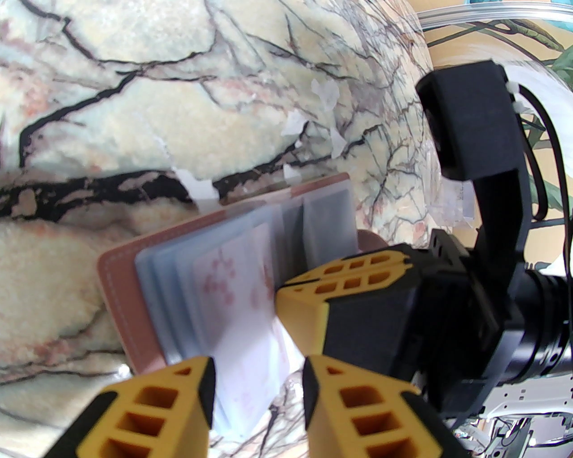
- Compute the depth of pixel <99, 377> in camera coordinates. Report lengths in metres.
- 0.088 metres
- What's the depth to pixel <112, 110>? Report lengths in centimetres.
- 9.2 centimetres
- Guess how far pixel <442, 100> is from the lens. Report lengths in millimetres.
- 90 millimetres
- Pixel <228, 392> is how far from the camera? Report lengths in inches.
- 4.4 inches
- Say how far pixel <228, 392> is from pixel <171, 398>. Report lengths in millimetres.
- 50 millimetres
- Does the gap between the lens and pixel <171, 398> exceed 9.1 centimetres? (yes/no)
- no
